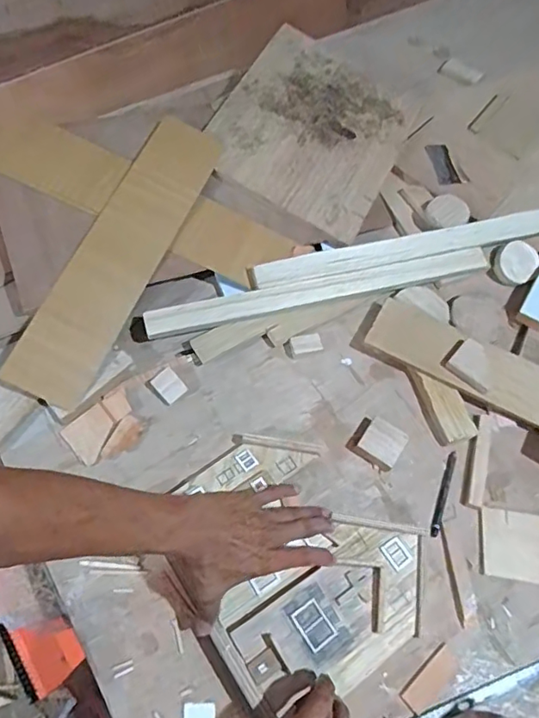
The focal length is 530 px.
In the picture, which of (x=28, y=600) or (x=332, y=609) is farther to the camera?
(x=28, y=600)

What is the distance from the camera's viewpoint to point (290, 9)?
1.536 m

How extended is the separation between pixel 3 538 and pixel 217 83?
0.893 meters

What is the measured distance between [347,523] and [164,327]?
33.5cm

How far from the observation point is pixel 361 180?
32.00 inches

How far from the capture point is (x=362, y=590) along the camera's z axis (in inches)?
22.21

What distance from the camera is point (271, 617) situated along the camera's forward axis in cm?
55.0

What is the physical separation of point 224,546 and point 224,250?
0.412 metres

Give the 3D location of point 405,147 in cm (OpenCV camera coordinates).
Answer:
(22.1, -34.2, 85.4)

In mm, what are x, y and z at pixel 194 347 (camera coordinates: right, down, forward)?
(-101, -16, 708)

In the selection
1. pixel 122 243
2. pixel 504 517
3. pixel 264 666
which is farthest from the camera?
pixel 122 243

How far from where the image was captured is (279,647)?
1.749 ft

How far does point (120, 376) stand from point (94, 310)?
92 millimetres

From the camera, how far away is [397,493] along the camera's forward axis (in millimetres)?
653

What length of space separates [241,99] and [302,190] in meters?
0.177

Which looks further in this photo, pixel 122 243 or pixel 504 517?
pixel 122 243

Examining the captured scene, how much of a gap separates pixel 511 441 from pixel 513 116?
0.604 metres

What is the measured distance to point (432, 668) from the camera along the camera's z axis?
0.565 m

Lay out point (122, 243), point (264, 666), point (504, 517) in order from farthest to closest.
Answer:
point (122, 243) > point (504, 517) > point (264, 666)

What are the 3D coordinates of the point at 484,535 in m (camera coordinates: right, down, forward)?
(0.256, 0.210, 0.628)

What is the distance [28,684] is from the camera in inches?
44.76

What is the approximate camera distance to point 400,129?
33.92 inches
